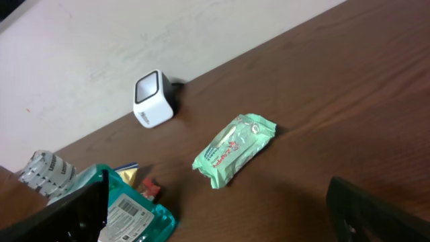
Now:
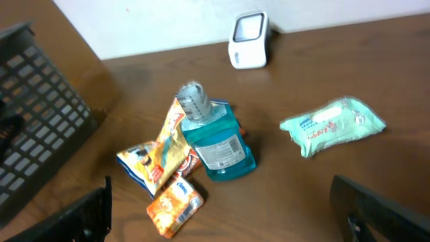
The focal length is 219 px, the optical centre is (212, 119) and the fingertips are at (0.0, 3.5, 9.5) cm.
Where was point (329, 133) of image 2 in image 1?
[232, 153]
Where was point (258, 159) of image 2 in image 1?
[178, 213]
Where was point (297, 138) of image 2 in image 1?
[206, 172]
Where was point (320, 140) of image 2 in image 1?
[226, 164]
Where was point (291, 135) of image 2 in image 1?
[201, 171]
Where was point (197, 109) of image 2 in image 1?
[47, 180]
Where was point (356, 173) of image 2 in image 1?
[272, 183]
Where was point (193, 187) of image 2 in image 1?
out of view
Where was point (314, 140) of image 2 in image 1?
[221, 166]
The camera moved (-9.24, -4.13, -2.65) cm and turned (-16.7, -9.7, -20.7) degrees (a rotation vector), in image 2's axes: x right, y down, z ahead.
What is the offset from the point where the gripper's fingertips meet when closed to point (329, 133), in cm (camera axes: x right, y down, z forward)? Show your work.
In image 1: (232, 153)
Lens distortion: small
Corrected for the turn = (232, 153) rotated by (16.7, 9.7, 20.7) degrees = (267, 102)
Disparity in x = 267 − 329 = -62 px
Pixels from centre = 267 − 212 = 55 px
Depth = (focal length × move right − pixels from centre × move ahead) / disparity = (219 × (-9.24) − 55 × (-2.65)) / (-62) = (-2023.56 − (-145.75)) / (-62) = -1877.81 / (-62) = 30.3 cm
Right of the camera = (x − centre x) × depth / focal length = (329 − 212) × 30.3 / 219 = 16.2 cm
Down from the camera = (y − centre y) × depth / focal length = (133 − 119) × 30.3 / 219 = 1.9 cm
Offset = (right, down, depth) − fingertips = (16.2, 1.9, 30.3) − (0.0, 3.5, 9.5) = (16.2, -1.6, 20.8) cm
Between the fingers? no
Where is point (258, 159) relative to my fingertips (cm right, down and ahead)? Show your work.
In image 1: (178, 213)
Lens distortion: small
Corrected for the turn = (178, 213) rotated by (16.7, 9.7, 20.7) degrees = (198, 134)
Disparity in x = 198 − 258 = -60 px
Pixels from centre = 198 − 212 = -14 px
Depth = (focal length × move right − pixels from centre × move ahead) / disparity = (219 × (-9.24) − (-14) × (-2.65)) / (-60) = (-2023.56 − 37.1) / (-60) = -2060.66 / (-60) = 34.3 cm
Right of the camera = (x − centre x) × depth / focal length = (258 − 212) × 34.3 / 219 = 7.2 cm
Down from the camera = (y − centre y) × depth / focal length = (159 − 119) × 34.3 / 219 = 6.3 cm
Offset = (right, down, depth) − fingertips = (7.2, 6.3, 34.3) − (0.0, 3.5, 9.5) = (7.2, 2.8, 24.8) cm
Between the fingers? no
